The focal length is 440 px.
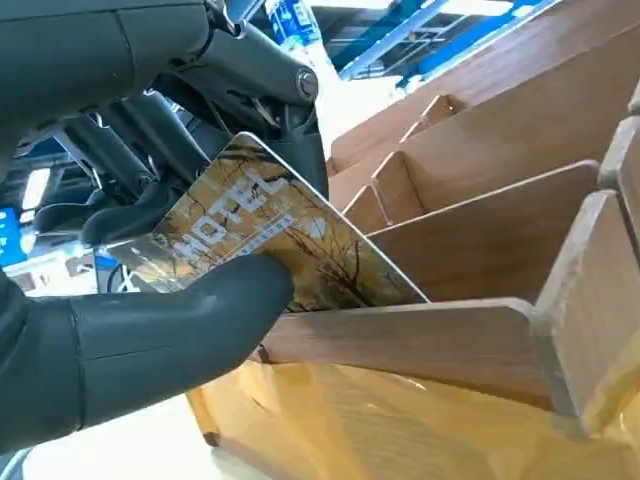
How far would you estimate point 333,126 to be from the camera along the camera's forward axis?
1.979 ft

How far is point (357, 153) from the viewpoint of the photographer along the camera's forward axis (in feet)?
0.965

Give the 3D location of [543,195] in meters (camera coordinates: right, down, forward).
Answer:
(0.052, -0.010, 0.107)

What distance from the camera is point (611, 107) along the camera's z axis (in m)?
0.155

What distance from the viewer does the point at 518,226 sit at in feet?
0.376

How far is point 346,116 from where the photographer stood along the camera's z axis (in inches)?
24.25

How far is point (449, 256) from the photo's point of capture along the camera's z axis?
0.132 m

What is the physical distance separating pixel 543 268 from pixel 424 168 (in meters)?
0.100

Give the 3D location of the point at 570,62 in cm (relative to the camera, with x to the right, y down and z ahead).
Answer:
(8.6, -6.1, 15.7)

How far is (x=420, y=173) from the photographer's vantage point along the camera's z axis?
0.689 ft

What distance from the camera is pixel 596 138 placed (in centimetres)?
16.2

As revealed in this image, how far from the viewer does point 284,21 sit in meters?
0.669

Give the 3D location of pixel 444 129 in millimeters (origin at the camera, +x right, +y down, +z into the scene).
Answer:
(54, -48, 195)
